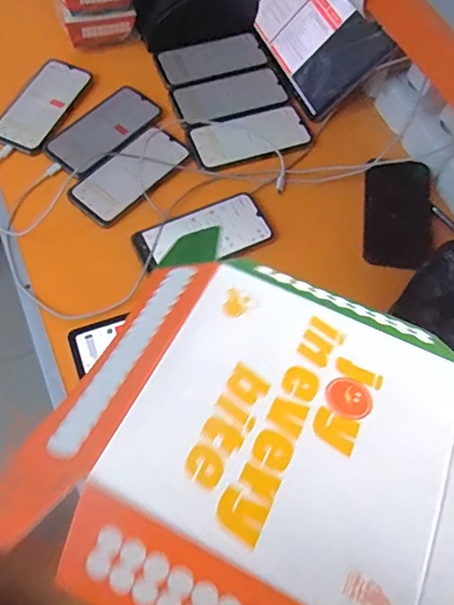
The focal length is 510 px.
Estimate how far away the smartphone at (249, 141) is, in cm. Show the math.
Edge pixels: (195, 152), (304, 124)
Physical span parallel to the image plane ≈ 15.8 cm
Span in the image = sqrt((304 - 195)^2 + (152 - 124)^2) = 113 px
Depth = focal length * physical span / span in the image = 510 * 15.8 / 113 = 71.3 cm
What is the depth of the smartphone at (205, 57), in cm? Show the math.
Edge pixels: (160, 72), (261, 47)
Physical span parallel to the image plane ≈ 15.9 cm
Span in the image = sqrt((261 - 160)^2 + (72 - 47)^2) = 104 px
Depth = focal length * physical span / span in the image = 510 * 15.9 / 104 = 78.0 cm
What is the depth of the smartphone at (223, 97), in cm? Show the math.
Edge pixels: (176, 110), (281, 84)
Physical span parallel to the image plane ≈ 15.8 cm
Span in the image = sqrt((281 - 176)^2 + (110 - 84)^2) = 108 px
Depth = focal length * physical span / span in the image = 510 * 15.8 / 108 = 74.6 cm
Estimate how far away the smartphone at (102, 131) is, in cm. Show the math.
Edge pixels: (58, 164), (147, 98)
Physical span parallel to the image plane ≈ 15.5 cm
Span in the image = sqrt((147 - 58)^2 + (164 - 98)^2) = 111 px
Depth = focal length * physical span / span in the image = 510 * 15.5 / 111 = 71.2 cm
